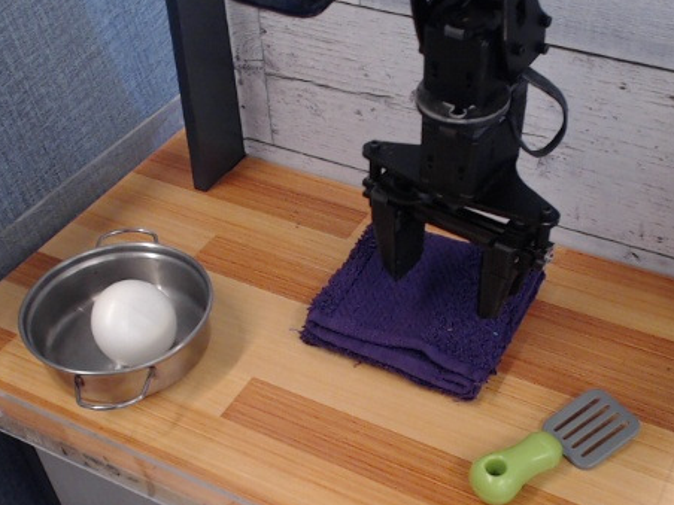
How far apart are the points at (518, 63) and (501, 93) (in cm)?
2.0
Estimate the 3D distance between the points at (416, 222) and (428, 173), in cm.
5.4
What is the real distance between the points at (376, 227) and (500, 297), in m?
0.07
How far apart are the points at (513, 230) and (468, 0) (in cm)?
10.8
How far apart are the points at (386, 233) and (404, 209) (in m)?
0.01
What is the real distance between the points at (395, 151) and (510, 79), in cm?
8.3
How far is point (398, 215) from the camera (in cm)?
43.9
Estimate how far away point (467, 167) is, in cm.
39.4
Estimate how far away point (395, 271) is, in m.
0.47
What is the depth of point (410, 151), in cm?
43.5
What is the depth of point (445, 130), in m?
0.39
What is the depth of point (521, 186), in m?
0.41
